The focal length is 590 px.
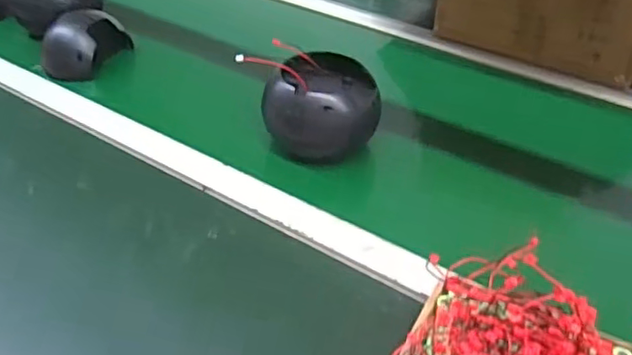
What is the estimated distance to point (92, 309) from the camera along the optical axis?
0.50m

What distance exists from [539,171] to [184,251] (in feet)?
2.04

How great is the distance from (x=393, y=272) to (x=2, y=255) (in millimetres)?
361

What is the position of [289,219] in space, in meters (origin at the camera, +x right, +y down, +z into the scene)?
(-0.027, 0.042, 0.594)

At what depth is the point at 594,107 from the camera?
2.869 feet

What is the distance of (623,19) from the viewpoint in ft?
2.50

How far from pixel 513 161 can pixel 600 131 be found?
0.454 ft

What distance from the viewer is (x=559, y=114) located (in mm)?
909

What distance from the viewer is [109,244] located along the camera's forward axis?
556mm

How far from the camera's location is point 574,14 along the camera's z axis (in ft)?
2.60

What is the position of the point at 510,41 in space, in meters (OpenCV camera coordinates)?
(0.283, -0.198, 0.859)

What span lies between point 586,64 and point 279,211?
1.656 ft

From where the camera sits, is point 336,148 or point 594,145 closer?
point 336,148

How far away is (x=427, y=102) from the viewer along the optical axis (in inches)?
39.32

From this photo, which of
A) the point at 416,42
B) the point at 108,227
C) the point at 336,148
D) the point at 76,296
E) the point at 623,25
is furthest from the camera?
the point at 416,42

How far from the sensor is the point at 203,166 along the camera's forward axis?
0.67 m

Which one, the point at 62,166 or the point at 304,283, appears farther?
the point at 62,166

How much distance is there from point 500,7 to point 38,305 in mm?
694

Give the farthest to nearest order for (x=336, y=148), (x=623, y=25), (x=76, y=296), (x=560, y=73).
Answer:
(x=560, y=73), (x=623, y=25), (x=336, y=148), (x=76, y=296)

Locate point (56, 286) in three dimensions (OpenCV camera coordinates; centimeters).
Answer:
(-22.5, 9.5, 51.5)

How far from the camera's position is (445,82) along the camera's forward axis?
97.7 cm

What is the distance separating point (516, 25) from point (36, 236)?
0.67m

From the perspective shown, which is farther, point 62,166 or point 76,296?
point 62,166
